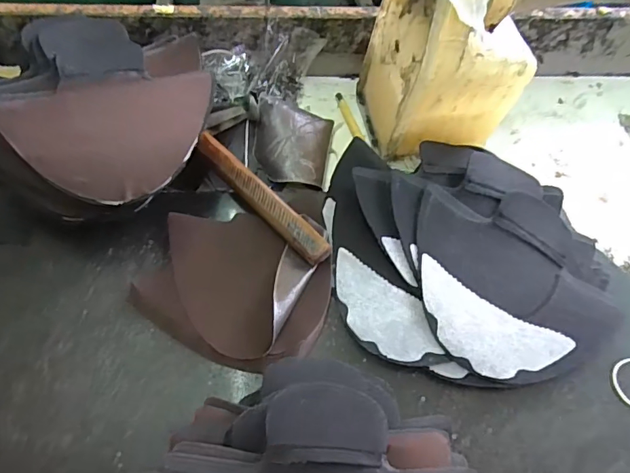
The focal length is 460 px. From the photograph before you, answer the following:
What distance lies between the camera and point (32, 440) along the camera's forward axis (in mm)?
330

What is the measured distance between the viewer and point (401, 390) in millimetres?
377

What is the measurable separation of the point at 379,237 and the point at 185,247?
0.18m

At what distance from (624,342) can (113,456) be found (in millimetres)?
424

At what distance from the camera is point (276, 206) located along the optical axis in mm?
423

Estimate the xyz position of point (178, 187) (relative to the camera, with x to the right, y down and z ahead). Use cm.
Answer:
(-14.0, -5.0, 46.0)

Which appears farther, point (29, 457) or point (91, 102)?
point (91, 102)

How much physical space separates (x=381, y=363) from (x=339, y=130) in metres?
0.27

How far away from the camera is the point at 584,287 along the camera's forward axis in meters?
0.42

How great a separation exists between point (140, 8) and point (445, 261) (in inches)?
15.92

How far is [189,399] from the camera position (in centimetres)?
35.9

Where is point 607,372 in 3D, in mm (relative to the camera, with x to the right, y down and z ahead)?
(238, 111, 398)

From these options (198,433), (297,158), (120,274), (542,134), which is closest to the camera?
(198,433)

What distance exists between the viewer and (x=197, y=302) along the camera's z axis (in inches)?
15.24

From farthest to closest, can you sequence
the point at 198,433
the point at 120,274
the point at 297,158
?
the point at 297,158
the point at 120,274
the point at 198,433

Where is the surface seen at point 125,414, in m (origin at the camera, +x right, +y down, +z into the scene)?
(-0.149, 0.140, 0.349)

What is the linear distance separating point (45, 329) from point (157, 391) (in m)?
0.11

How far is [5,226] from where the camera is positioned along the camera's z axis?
410 mm

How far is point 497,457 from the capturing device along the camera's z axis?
36.1 cm

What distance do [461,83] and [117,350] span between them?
379 mm

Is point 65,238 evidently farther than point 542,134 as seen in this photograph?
No

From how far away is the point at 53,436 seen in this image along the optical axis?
33.3cm

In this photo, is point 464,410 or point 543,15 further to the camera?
point 543,15
